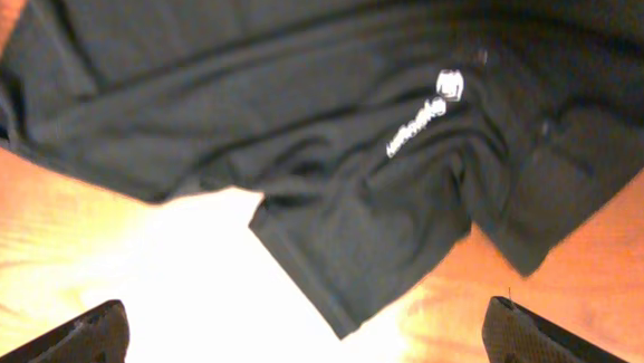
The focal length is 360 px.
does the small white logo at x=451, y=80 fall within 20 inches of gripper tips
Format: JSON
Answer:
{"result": true}
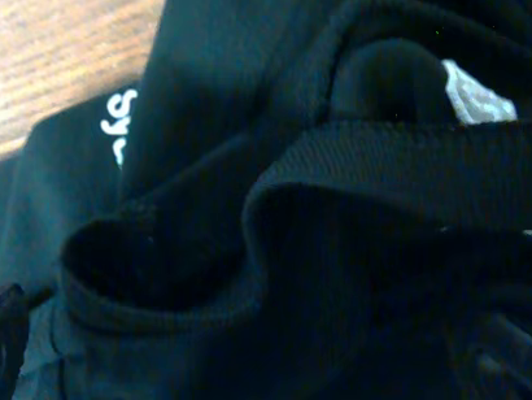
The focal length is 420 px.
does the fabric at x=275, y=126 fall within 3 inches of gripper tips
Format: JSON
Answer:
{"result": true}
